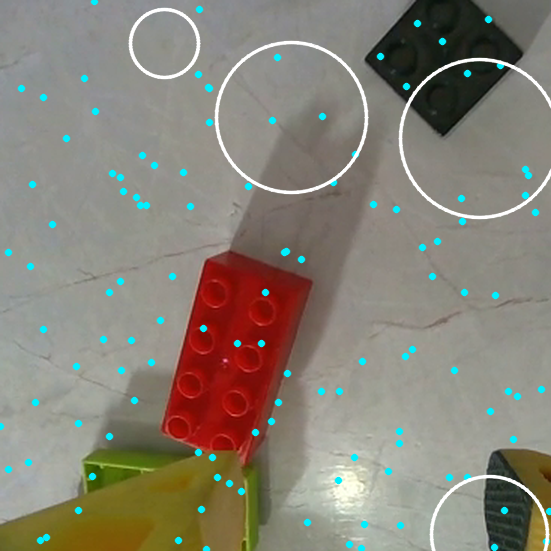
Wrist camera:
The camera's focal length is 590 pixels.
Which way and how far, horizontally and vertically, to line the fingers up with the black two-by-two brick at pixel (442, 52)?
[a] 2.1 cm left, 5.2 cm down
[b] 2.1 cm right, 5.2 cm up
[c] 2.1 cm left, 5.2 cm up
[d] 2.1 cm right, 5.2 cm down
b
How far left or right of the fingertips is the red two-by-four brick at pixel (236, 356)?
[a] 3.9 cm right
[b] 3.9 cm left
b
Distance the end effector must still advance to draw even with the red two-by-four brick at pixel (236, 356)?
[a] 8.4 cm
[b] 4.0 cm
a
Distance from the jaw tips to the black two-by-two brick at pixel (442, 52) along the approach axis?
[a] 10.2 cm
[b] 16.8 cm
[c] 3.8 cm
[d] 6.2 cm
a
